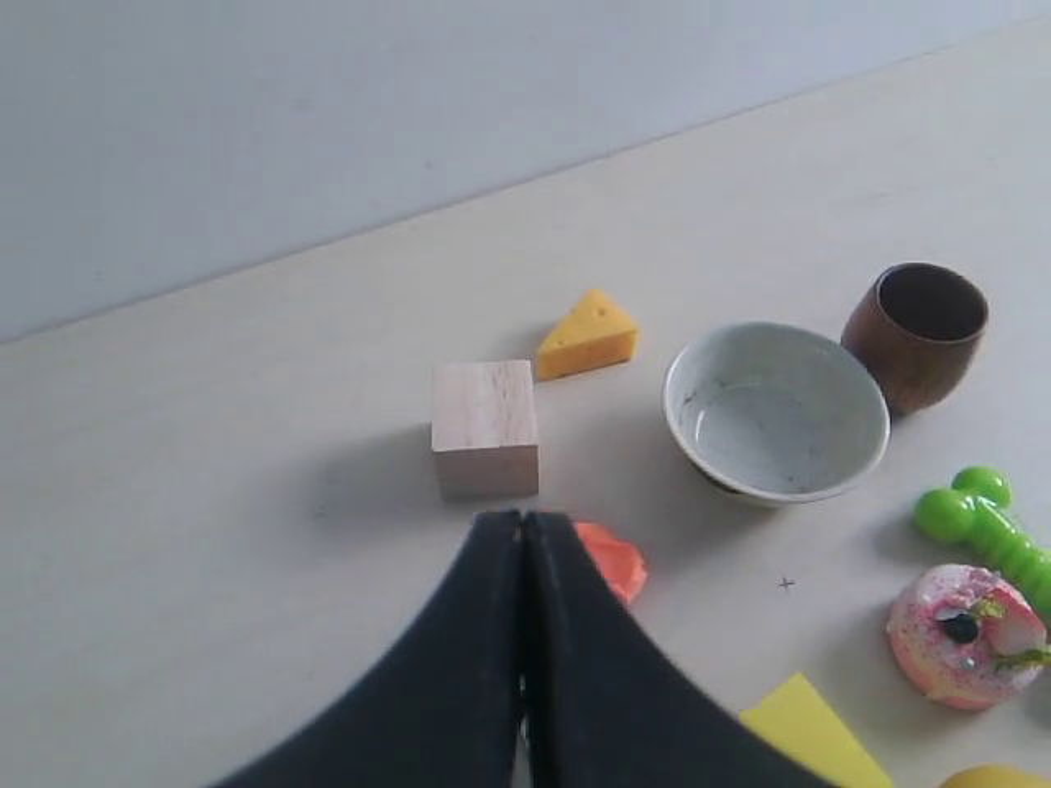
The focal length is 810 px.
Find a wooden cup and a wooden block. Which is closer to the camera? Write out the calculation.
Wooden cup: at (913, 329), depth ≈ 52.6 cm
Wooden block: at (483, 419), depth ≈ 47.0 cm
Depths: 47.0 < 52.6
Closer to the camera: wooden block
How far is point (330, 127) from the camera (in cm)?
56.9
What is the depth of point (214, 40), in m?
0.490
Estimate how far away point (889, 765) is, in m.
0.409
